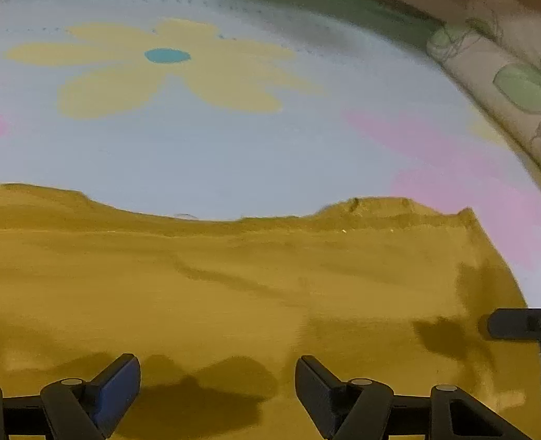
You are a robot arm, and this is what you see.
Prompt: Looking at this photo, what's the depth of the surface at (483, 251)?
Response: 11.0in

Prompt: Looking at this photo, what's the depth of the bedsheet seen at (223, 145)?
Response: 11.8in

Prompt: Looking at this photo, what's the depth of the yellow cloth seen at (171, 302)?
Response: 7.4in

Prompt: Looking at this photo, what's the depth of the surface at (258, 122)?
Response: 13.2in

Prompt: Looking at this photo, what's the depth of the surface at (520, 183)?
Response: 17.9in

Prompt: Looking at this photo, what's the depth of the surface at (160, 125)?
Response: 11.7in

